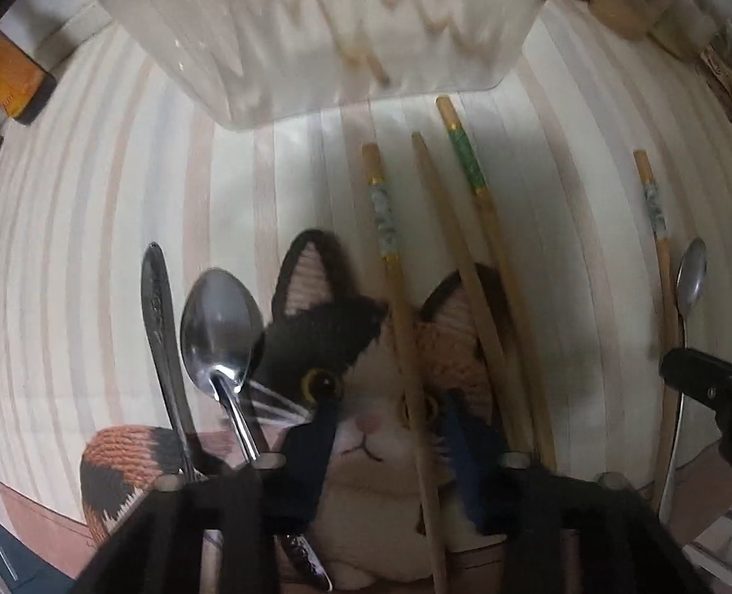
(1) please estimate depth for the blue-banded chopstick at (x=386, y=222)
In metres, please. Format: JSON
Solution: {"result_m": 0.137}
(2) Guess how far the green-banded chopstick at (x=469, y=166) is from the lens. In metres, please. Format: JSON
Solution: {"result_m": 0.135}
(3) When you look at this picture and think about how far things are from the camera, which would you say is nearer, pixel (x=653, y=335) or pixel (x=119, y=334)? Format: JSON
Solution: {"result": "pixel (x=653, y=335)"}
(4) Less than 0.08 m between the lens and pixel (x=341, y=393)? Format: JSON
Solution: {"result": false}
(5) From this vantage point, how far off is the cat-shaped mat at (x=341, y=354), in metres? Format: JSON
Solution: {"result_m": 0.132}
